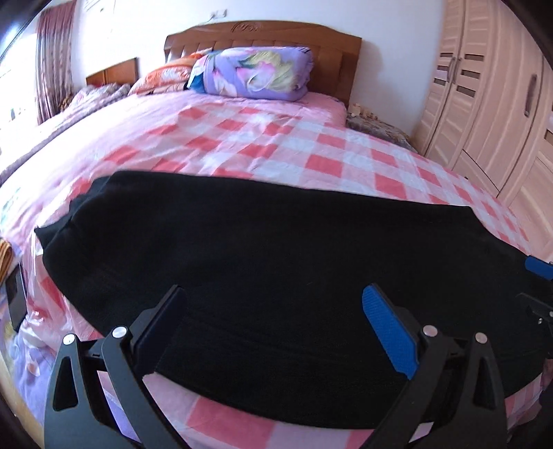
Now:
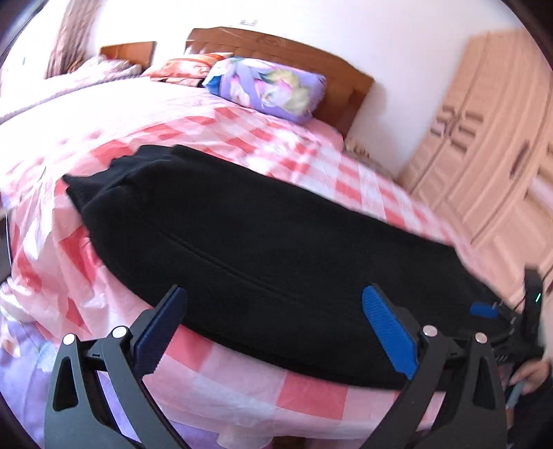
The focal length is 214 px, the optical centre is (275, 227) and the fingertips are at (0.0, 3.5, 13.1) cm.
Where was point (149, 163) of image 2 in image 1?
[86, 201]
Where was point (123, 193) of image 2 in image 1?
[67, 237]
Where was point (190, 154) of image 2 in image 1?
[125, 177]
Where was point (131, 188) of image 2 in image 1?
[72, 230]
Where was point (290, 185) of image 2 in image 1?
[237, 180]
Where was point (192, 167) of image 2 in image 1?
[125, 193]
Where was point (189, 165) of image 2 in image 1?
[123, 192]
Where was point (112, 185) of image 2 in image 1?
[60, 230]
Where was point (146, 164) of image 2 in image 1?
[85, 202]
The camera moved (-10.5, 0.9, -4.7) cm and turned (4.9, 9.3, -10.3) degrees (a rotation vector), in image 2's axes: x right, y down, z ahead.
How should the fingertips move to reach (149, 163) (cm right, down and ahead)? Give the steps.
Match in image 1: (86, 201)
Lens distortion: too large to triangulate
Depth ≈ 19.0 cm
Right of the camera ≈ -13.4 cm
Down from the camera ≈ -6.7 cm
From the fingertips = (right, down, depth) - fingertips = (-13.4, -6.7, 19.0) - (0.0, 3.5, 13.1) = (-13.4, -10.2, 5.9) cm
Between the fingers? no
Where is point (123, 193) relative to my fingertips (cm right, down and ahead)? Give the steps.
Match in image 1: (67, 237)
Lens distortion: too large to triangulate
Depth ≈ 16.0 cm
Right of the camera ≈ -14.1 cm
Down from the camera ≈ -3.1 cm
From the fingertips = (right, down, depth) - fingertips = (-14.1, -3.1, 16.0) - (0.0, 3.5, 13.1) = (-14.1, -6.6, 2.9) cm
Between the fingers? no
